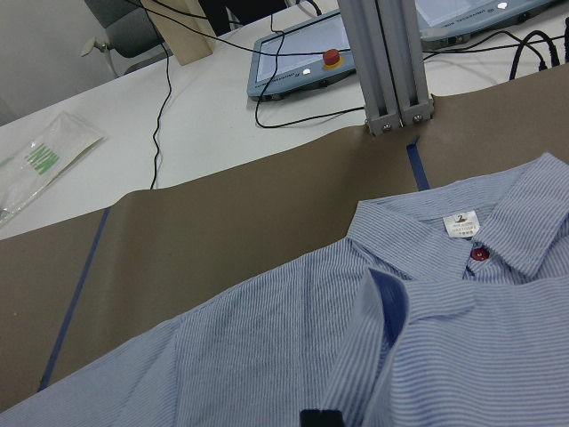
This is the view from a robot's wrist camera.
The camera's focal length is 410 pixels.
depth reading for the spot at (354,143)	18.0 in
the spot at (317,234) z-depth	15.7 in
the spot at (375,53) camera depth	14.9 in
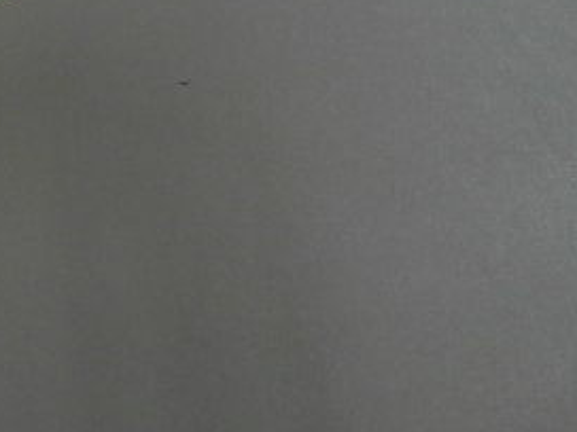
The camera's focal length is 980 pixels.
depth reading for the spot at (168,312)	13.3 in
the spot at (438,195) z-depth	13.0 in
the spot at (329,238) camera depth	13.1 in
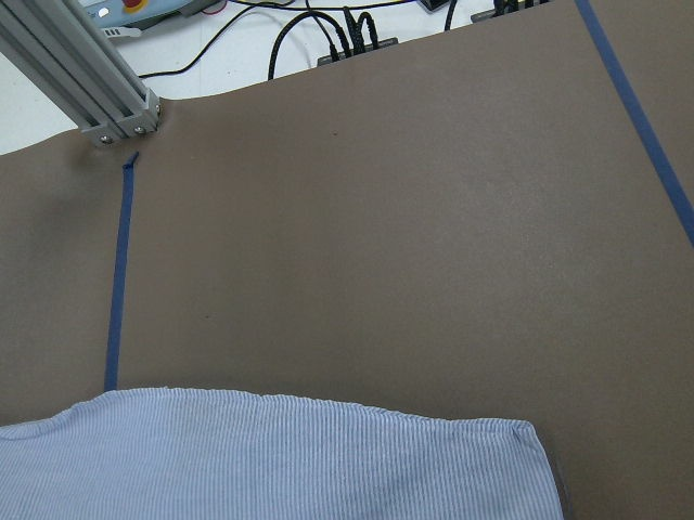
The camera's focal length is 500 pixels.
depth reading for the spot at (159,55)	26.3 in
the spot at (258,441) z-depth	12.1 in
the spot at (87,398) camera depth	13.9 in
